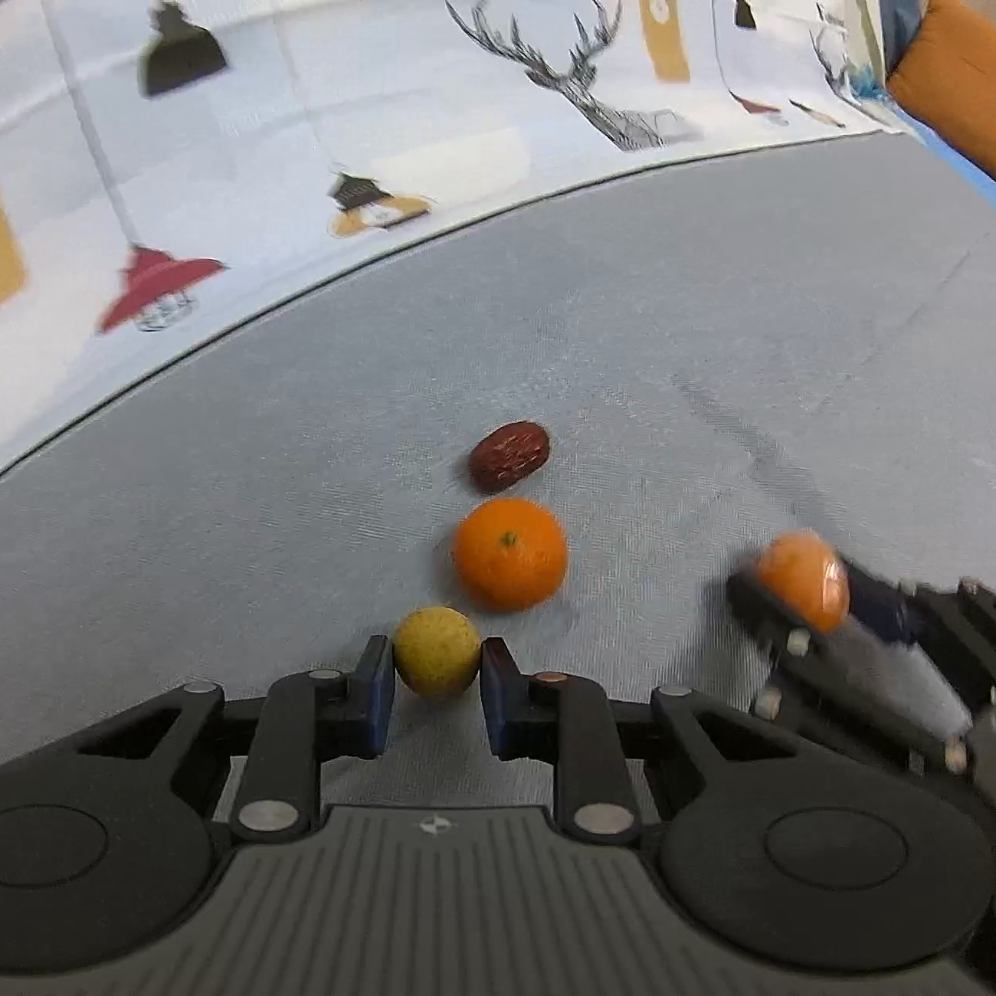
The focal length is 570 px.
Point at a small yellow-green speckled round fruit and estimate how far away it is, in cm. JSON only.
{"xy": [437, 644], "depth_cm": 14.2}
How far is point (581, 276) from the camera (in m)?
0.27
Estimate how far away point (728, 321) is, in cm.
25.6
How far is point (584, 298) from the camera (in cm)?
26.4
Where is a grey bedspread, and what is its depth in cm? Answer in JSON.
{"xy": [748, 347], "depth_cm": 24.6}
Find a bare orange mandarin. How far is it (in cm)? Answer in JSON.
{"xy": [509, 551], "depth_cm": 17.0}
